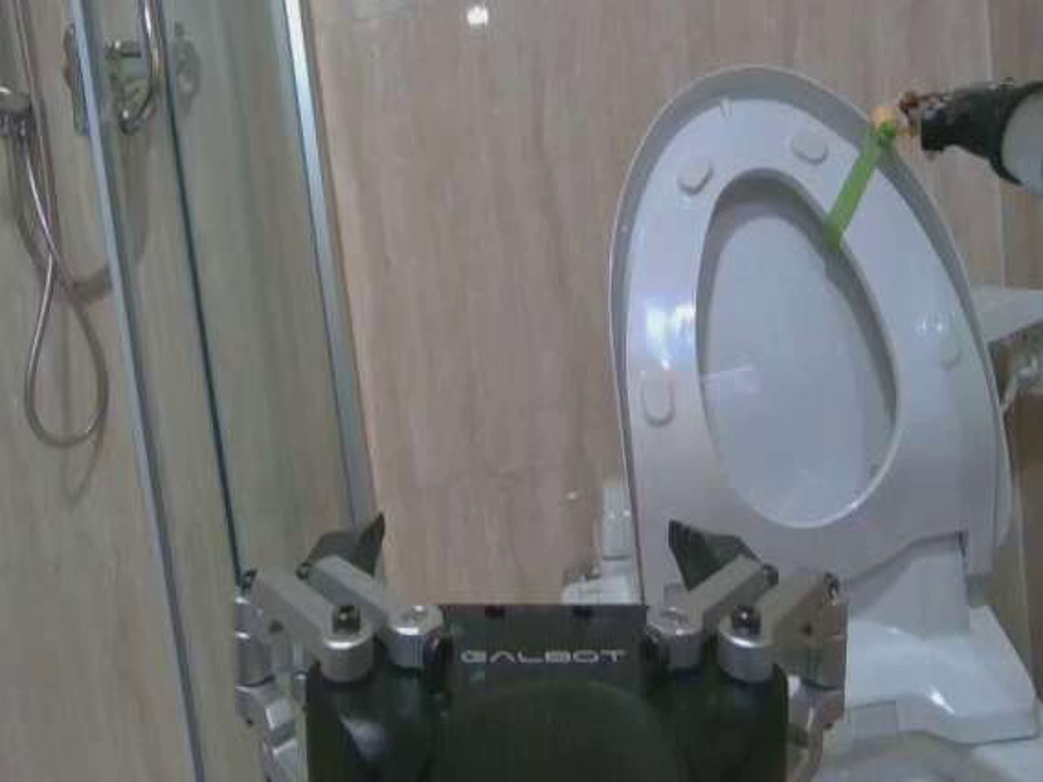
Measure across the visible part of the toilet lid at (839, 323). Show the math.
Real size ≈ 37.6 cm
Edge pixels: (613, 347), (971, 309)
Size in pixels = √((971 - 613)² + (347 - 309)²) = 360 px
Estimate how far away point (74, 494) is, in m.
1.080
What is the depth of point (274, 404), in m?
0.858
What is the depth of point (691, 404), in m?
0.648
